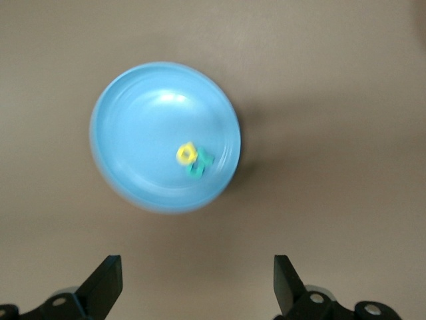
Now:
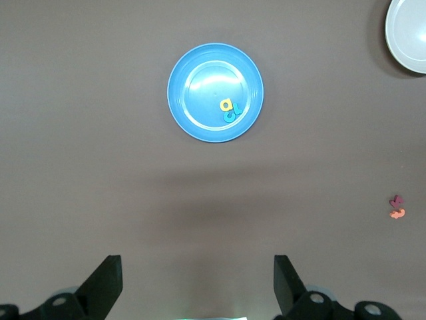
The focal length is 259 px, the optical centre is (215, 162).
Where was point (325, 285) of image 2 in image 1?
out of view
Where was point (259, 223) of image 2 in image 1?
[259, 301]
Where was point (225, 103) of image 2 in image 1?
[185, 151]
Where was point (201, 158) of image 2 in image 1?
[165, 227]
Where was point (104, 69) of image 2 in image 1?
[3, 121]
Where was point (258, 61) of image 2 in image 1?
[228, 79]
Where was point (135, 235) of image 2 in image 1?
out of view
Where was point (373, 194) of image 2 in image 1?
out of view
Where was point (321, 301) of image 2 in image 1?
on the gripper
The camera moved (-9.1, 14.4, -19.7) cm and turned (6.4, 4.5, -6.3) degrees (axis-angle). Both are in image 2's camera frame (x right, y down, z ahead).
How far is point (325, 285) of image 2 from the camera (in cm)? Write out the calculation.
Match in image 1: out of view, so can't triangulate
Depth by eye ≈ 63.6 cm
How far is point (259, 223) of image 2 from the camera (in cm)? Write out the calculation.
Match in image 1: (259, 301)
Lens distortion: small
With the camera's turn undone = (259, 301) rotated by (-6.4, -4.5, 6.3) degrees = (223, 343)
Parallax in y = 343 - 223 = 120 px
Pixels from centre = 343 - 162 = 181 px
Depth = (focal length * move down - pixels from centre * move ahead) / parallax = (259 * 14.4 - 181 * (-19.7)) / 120 = (3729.6 - (-3565.7)) / 120 = 7295.3 / 120 = 60.8 cm
